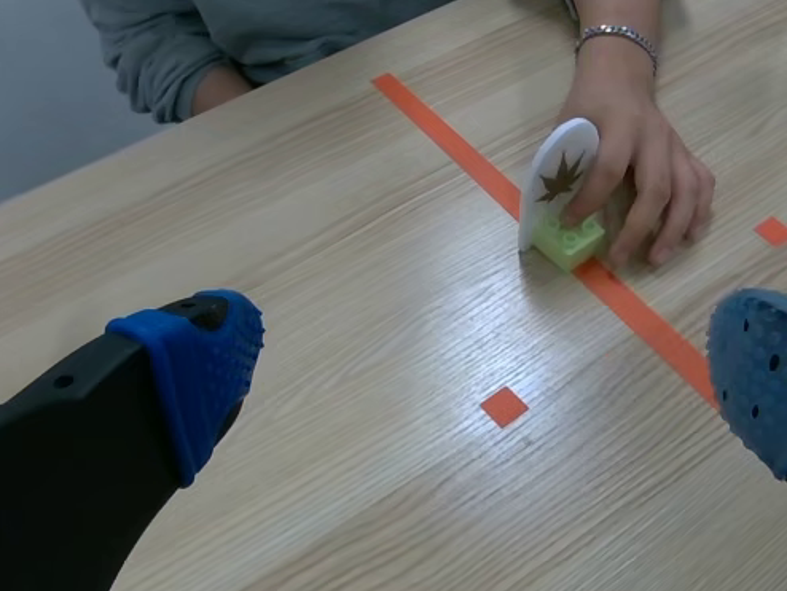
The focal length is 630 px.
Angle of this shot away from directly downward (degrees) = 37
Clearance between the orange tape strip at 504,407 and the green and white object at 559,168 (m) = 0.086
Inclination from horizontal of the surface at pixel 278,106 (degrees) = 0
